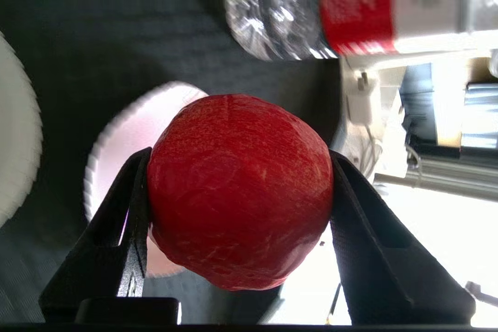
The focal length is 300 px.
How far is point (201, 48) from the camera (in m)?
0.178
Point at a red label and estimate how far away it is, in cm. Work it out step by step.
Position in the image: (331, 23)
Opposite edges: (322, 27), (393, 26)
Apparent size = sqrt((393 - 322)^2 + (27 - 26)^2) = 71 px
Actual size: about 3.2 cm
Depth = focal length * actual size / apparent size = 300 * 3.2 / 71 = 13.5 cm
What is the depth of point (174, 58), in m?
0.166
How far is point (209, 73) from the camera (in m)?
0.186
